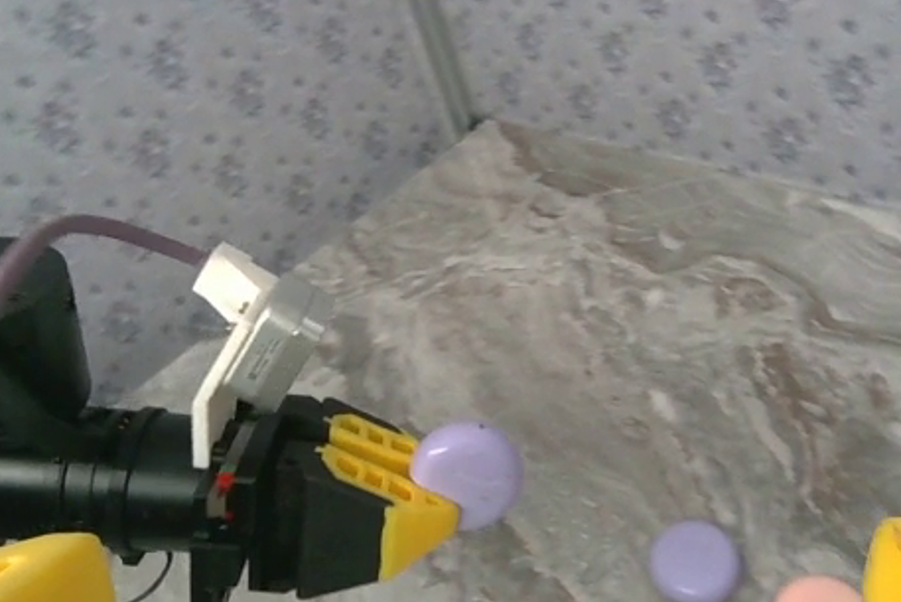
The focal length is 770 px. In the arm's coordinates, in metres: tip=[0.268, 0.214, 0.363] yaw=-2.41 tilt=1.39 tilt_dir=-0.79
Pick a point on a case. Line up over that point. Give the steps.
Case: at (468, 474)
Spot straight below the gripper: below the image
Offset right in the image ~ -0.053 m
Offset up in the image ~ 0.158 m
Image right, in the arm's axes = (cos(yaw), sin(yaw)) = (cos(-2.41), sin(-2.41)) = (-0.744, -0.668)
Image up, in the arm's axes = (-sin(yaw), cos(yaw)) = (0.668, -0.744)
Move = offset right * image right + offset up * image up = -0.053 * (-0.744, -0.668) + 0.158 * (0.668, -0.744) = (0.145, -0.082) m
Goal = tip + move = (0.268, 0.214) + (0.145, -0.082) = (0.413, 0.132) m
Distance to move = sqrt(0.145**2 + (-0.082)**2) = 0.167 m
Lined up to begin with (within 0.02 m)? 0.167 >= 0.02, so no
